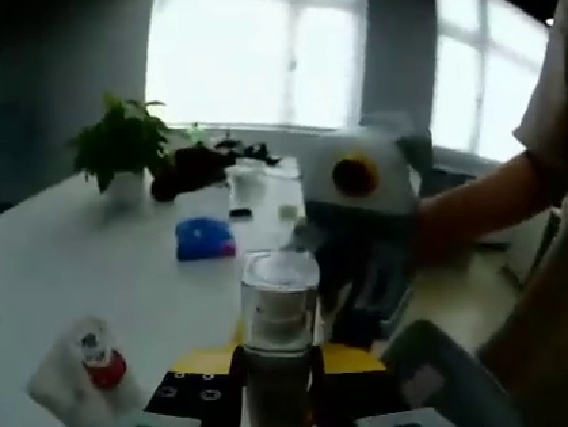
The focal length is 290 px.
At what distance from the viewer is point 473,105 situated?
197.9cm

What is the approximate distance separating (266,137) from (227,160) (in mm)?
926

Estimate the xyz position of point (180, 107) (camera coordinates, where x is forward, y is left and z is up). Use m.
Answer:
(2.075, 0.807, 0.850)

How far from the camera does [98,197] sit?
0.925m

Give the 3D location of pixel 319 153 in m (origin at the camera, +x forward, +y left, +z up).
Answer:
(0.177, -0.022, 0.037)

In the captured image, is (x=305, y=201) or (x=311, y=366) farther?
(x=305, y=201)

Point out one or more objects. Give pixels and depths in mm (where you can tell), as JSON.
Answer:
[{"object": "red collar", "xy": [113, 370], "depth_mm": 184}, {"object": "white worktop", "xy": [8, 297]}, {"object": "clear-capped bottle", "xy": [278, 338]}, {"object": "potted plant", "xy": [121, 144], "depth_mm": 760}]

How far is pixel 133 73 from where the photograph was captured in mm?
1900

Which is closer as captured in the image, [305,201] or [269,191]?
[305,201]

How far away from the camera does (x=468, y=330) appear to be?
4.671ft

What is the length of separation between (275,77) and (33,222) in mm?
1882

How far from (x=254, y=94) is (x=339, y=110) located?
671mm

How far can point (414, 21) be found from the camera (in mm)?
1718

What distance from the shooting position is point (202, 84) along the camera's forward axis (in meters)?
2.019

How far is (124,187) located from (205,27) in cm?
172.5

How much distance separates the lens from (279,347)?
0.320ft

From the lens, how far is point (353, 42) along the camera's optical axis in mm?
1891

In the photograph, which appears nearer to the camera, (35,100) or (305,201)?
(305,201)
